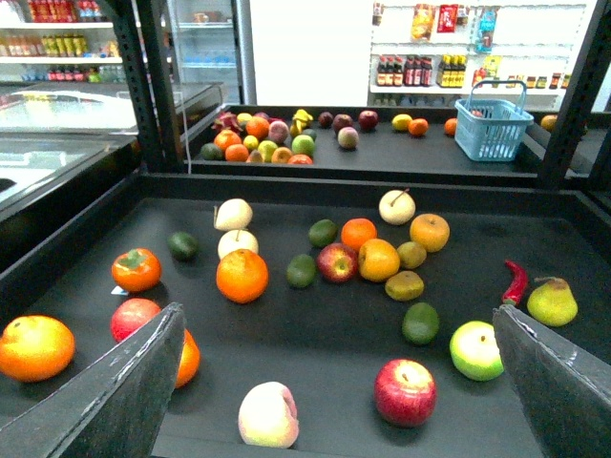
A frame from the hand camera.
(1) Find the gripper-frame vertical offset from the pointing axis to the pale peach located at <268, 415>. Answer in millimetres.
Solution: 352 mm down
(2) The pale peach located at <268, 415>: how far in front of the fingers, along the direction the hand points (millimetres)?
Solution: 212 mm
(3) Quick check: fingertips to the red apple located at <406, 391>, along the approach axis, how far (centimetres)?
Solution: 24.7 cm
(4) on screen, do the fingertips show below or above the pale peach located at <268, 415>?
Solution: above
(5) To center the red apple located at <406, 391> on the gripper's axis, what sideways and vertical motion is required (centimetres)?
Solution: 12.2 cm right, 35.3 cm down
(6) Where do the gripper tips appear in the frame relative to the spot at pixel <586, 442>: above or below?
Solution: above
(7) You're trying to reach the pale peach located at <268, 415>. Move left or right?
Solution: left
